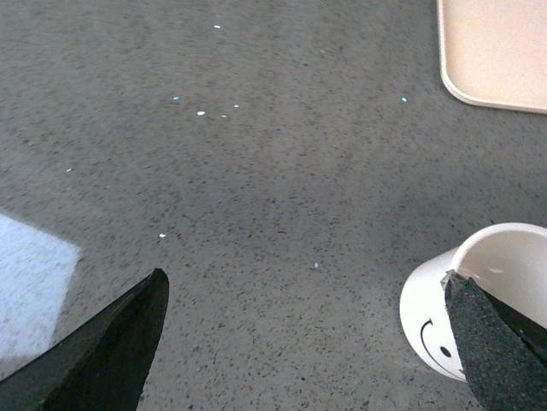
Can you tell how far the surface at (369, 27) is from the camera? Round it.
14 in
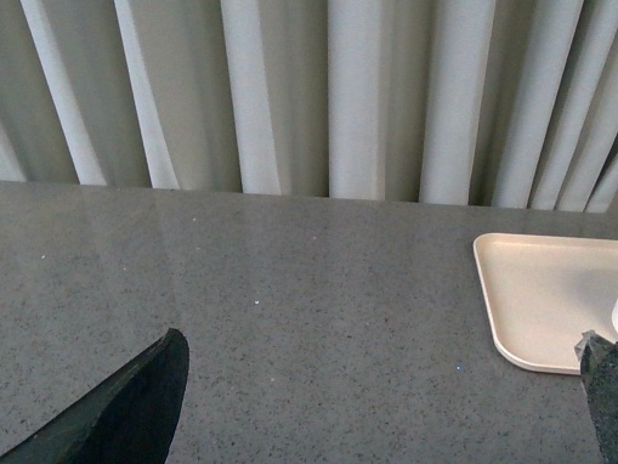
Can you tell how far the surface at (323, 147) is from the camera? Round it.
28 in
